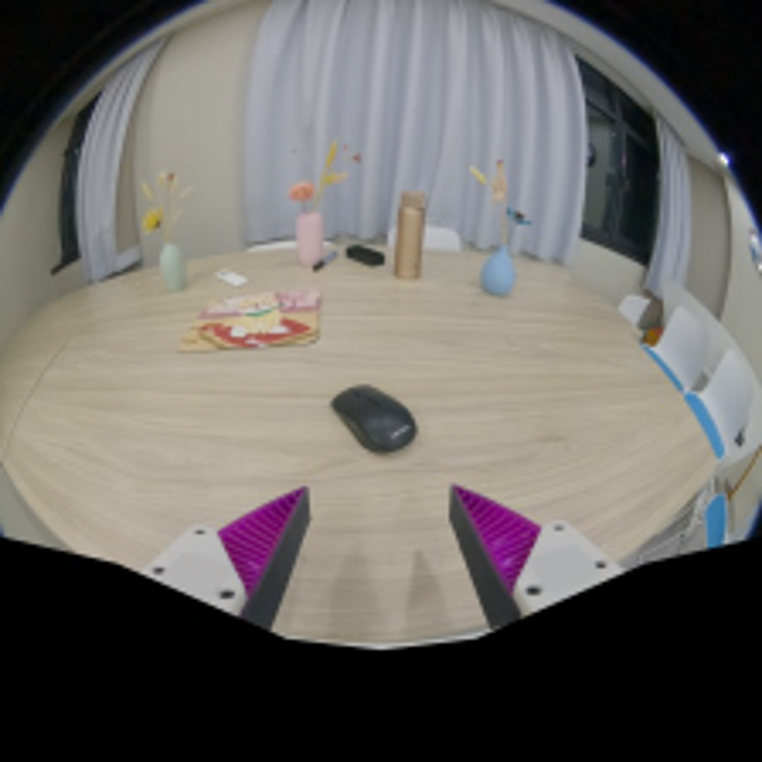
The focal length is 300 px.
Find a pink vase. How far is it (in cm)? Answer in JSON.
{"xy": [311, 222], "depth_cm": 65.7}
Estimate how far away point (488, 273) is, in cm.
63.1
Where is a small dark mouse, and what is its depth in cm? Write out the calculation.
Pixel: (375, 420)
Edges: (355, 437), (393, 398)
Apparent size = sqrt((393 - 355)^2 + (437 - 398)^2) = 54 px
Actual size ≈ 5.9 cm
Distance from the camera = focal length * actual size / apparent size = 300 * 5.9 / 54 = 32.8 cm
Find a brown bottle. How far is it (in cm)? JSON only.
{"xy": [409, 219], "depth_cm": 59.7}
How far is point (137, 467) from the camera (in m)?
0.249
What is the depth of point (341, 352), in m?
0.447
